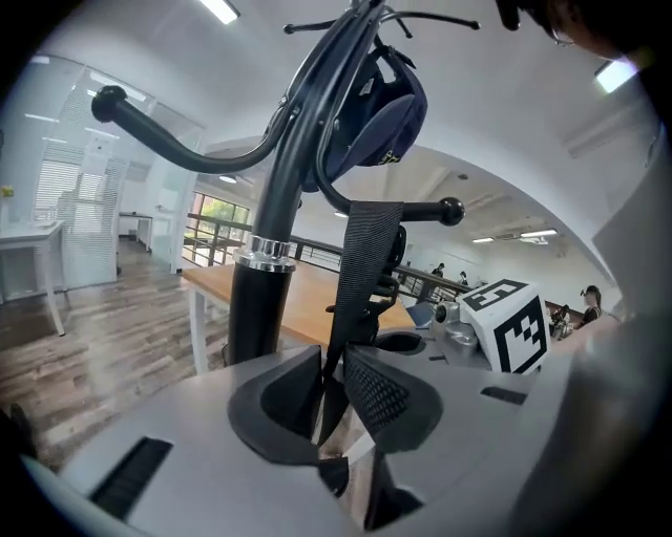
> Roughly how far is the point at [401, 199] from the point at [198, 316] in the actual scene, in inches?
222.7 inches
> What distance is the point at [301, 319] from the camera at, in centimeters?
47.1 centimeters
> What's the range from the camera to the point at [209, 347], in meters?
1.031 meters
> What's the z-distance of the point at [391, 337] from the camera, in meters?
0.169 meters
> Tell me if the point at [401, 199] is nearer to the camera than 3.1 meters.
no
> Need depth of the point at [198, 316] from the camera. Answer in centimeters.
55.4 centimeters
